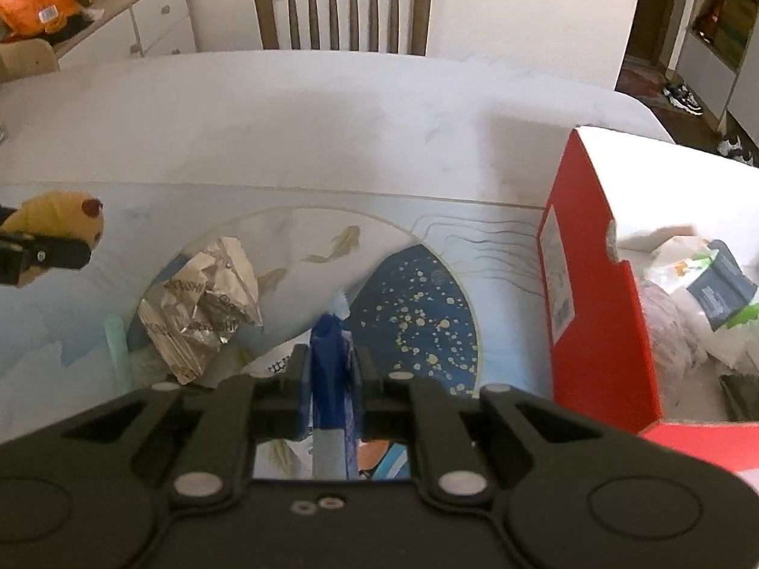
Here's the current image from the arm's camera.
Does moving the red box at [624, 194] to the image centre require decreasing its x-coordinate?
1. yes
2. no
1
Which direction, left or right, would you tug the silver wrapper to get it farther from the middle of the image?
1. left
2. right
1
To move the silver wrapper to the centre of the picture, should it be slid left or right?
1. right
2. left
1
